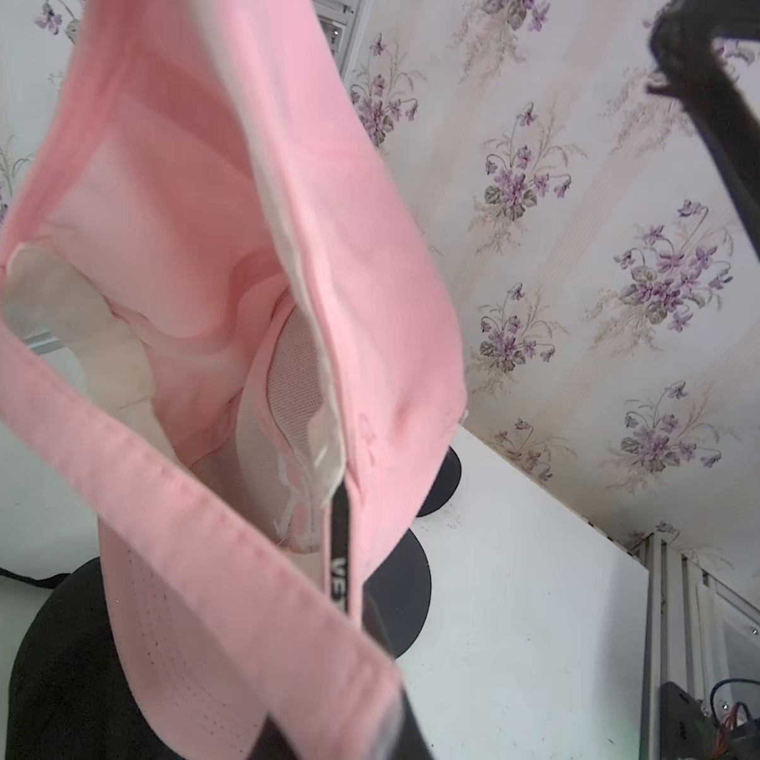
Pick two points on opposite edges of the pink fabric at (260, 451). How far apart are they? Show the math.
Physical size: about 15.1 cm
Edges: (74, 57), (387, 720)
Size in pixels = sqrt((387 - 74)^2 + (720 - 57)^2) = 733 px
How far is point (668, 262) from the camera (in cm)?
52.0
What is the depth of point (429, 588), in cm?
43.3
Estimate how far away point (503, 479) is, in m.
0.603
